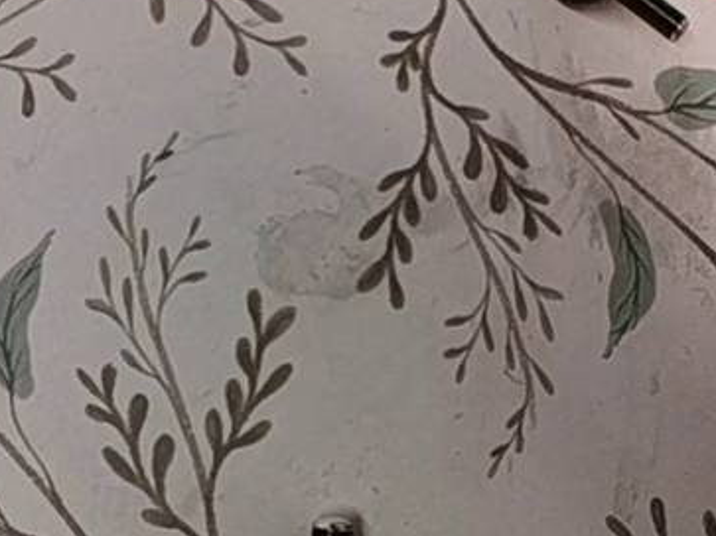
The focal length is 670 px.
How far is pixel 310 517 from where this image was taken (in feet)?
0.321

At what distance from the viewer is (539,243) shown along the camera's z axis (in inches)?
4.32

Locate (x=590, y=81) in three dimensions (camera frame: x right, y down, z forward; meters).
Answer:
(0.043, -0.035, 0.118)

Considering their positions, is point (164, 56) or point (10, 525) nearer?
point (10, 525)

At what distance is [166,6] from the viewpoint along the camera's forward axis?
0.121m

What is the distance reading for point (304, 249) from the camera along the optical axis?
4.28 inches

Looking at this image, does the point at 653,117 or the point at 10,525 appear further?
the point at 653,117

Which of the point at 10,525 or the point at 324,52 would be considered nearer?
the point at 10,525

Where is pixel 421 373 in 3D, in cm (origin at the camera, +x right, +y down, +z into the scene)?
(1.0, 1.6, 10.4)

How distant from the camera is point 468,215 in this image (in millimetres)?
111

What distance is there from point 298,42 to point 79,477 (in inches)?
3.33

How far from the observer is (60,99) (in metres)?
0.115

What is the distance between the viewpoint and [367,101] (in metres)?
0.116

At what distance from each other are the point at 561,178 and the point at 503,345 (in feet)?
0.103

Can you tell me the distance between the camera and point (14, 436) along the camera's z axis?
0.327ft

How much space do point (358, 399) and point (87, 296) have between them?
4.8cm

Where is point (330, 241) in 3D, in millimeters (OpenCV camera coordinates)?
(-4, -4, 109)

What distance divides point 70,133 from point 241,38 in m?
0.036

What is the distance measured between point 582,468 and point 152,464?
6.8 cm

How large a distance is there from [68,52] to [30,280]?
0.046m

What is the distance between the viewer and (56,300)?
0.347 ft
